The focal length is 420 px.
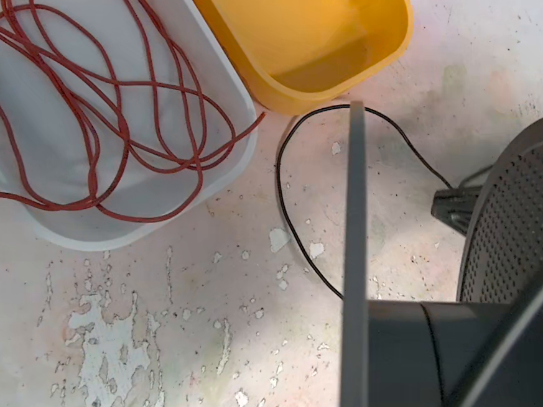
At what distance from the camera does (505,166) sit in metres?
0.144

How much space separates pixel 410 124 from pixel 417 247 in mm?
121

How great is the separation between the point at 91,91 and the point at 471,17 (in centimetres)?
40.7

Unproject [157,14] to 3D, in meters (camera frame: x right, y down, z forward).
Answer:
(-0.093, -0.150, 0.383)

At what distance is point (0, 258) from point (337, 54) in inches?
12.63

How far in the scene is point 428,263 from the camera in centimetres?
39.7

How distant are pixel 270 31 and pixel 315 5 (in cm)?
5.8

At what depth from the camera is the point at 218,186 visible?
0.308 meters

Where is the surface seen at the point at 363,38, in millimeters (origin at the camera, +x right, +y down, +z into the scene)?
(97, -157, 424)

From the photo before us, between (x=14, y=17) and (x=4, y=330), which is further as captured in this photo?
(x=14, y=17)

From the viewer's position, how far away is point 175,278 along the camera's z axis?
357 millimetres

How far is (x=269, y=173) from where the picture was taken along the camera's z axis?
386 millimetres

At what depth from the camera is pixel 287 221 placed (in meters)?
0.381

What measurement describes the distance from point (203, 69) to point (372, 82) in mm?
171

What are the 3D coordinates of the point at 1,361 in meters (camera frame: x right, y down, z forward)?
(-0.183, 0.103, 0.328)

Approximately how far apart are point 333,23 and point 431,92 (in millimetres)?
125

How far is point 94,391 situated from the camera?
0.333m

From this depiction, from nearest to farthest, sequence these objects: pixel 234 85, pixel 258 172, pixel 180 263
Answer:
pixel 234 85
pixel 180 263
pixel 258 172

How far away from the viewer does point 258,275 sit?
0.368 metres

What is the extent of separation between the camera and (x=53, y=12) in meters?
0.375

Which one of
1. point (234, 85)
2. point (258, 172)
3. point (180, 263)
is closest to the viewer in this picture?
point (234, 85)

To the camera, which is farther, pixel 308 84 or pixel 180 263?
pixel 308 84

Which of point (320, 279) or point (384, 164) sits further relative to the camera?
point (384, 164)
